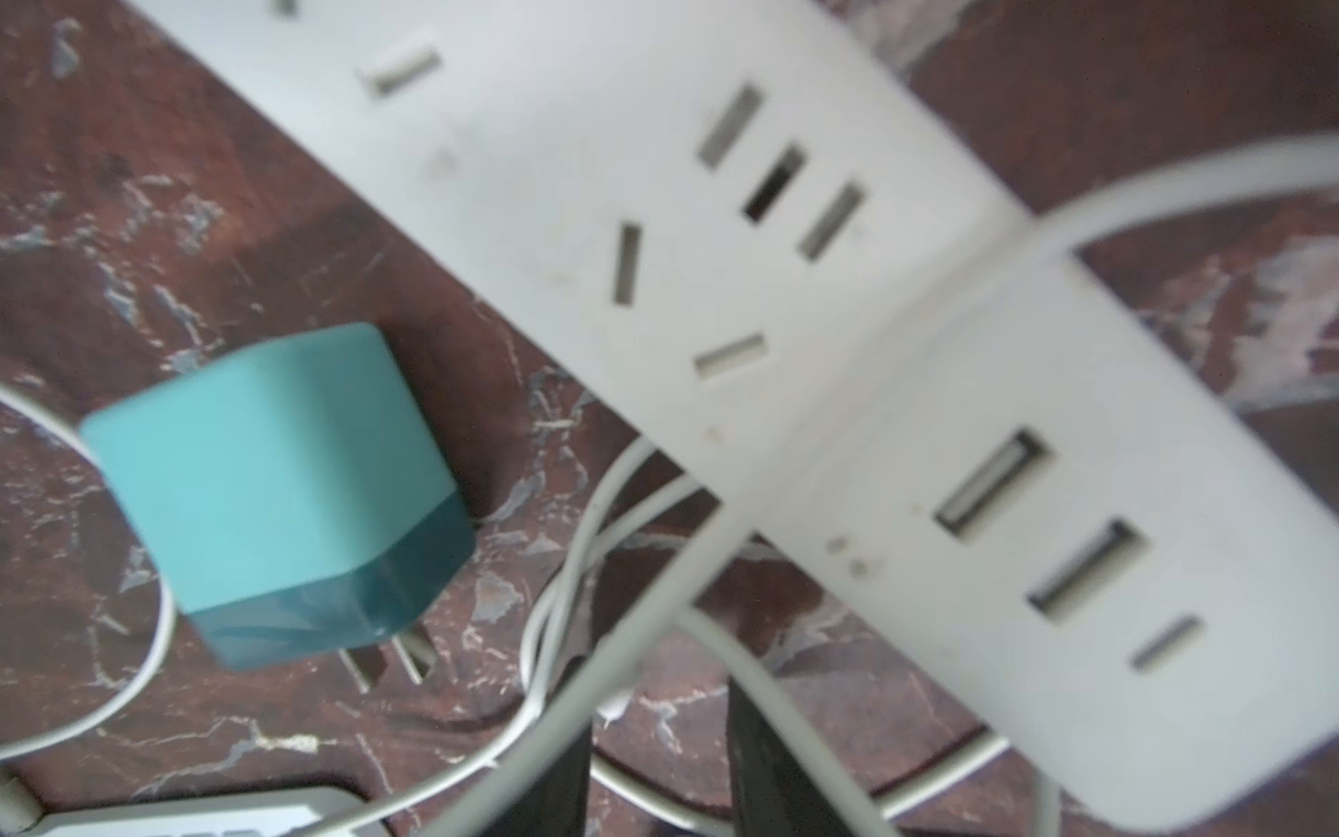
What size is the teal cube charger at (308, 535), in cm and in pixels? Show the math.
Physical span ≈ 4.3 cm
Opposite edges: (219, 360), (363, 644)
Apparent span = √((363 - 219)² + (644 - 360)²) = 318 px
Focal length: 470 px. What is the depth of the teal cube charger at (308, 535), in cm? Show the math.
Depth = focal length × physical span / apparent span = 470 × 4.3 / 318 = 6.4 cm
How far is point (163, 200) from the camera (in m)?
0.084
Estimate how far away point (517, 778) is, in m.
0.065
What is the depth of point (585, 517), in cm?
8.8
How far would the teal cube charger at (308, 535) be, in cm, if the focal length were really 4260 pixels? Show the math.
Depth = focal length × physical span / apparent span = 4260 × 4.3 / 318 = 57.6 cm
